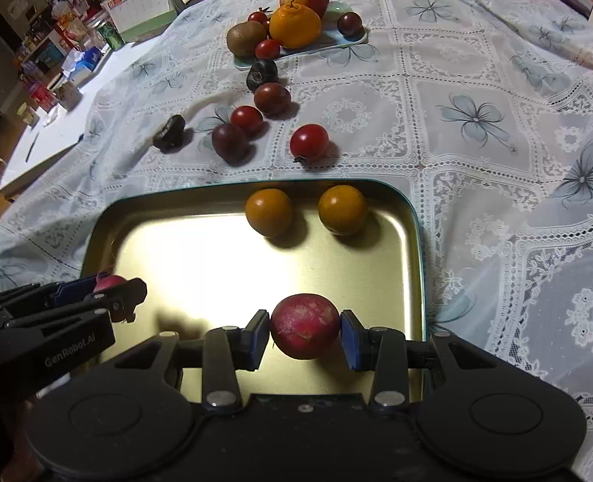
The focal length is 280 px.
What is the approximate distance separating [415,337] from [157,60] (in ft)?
1.977

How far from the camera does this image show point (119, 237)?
10.96 inches

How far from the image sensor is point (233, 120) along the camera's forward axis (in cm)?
27.9

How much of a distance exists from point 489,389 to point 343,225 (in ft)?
0.547

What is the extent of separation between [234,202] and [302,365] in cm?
15.1

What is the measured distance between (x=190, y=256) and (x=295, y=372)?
0.139 meters

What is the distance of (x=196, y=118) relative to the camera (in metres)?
0.307

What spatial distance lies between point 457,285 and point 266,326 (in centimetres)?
15.7

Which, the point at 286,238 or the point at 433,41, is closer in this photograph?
the point at 286,238

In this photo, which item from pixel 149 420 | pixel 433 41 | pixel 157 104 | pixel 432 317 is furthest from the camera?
pixel 157 104

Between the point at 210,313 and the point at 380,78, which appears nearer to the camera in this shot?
the point at 210,313

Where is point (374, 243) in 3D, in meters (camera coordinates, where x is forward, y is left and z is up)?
(0.222, -0.062, -0.002)

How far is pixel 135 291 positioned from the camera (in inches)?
7.02

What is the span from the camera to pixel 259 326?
114 mm

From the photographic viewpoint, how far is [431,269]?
7.97 inches

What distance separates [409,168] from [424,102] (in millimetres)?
85

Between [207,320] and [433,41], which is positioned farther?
[433,41]

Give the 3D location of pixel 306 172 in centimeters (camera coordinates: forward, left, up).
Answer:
(25.4, -0.9, 6.2)

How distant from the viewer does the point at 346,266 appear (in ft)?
0.727

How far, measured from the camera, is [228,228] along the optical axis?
0.256m

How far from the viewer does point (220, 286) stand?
0.238 meters

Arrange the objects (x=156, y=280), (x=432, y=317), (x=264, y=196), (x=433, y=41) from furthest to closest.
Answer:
1. (x=433, y=41)
2. (x=156, y=280)
3. (x=264, y=196)
4. (x=432, y=317)

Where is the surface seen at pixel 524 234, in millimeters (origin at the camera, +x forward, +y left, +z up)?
(157, -162, 5)
